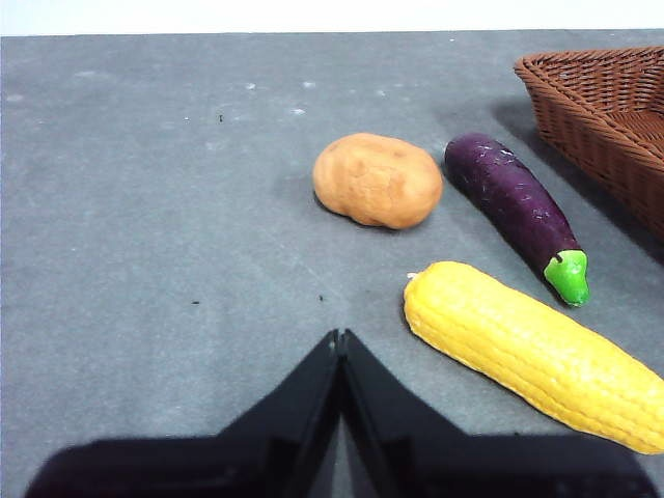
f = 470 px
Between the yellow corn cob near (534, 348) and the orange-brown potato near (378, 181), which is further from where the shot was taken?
the orange-brown potato
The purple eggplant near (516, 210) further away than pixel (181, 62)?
no
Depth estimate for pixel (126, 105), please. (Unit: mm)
approximately 480 millimeters
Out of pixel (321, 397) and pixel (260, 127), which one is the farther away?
pixel (260, 127)
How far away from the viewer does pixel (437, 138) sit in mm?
approximately 448 millimeters
